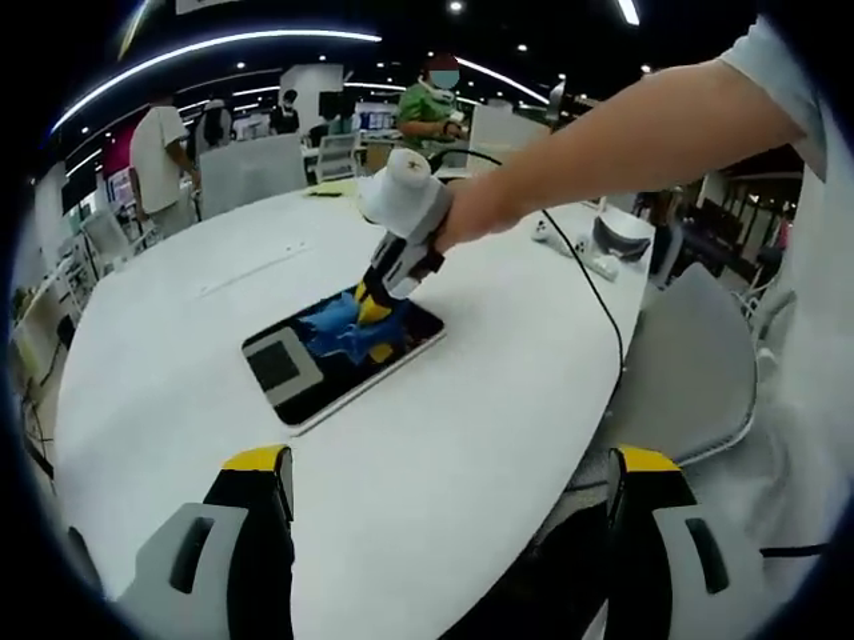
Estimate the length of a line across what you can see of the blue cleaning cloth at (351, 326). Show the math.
Actual size ≈ 6.5 cm
Edges: (347, 356), (356, 302)
Size in the image = √((356 - 347)² + (356 - 302)²) = 55 px
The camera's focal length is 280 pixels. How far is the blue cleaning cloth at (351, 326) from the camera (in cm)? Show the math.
Distance from the camera = focal length · actual size / size in the image = 280 · 6.5 / 55 = 33.1 cm
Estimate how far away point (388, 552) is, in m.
0.163
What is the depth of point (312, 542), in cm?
15.7
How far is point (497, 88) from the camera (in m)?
4.570
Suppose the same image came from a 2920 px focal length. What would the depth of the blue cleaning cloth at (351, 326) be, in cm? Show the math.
Distance from the camera = focal length · actual size / size in the image = 2920 · 6.5 / 55 = 345.1 cm
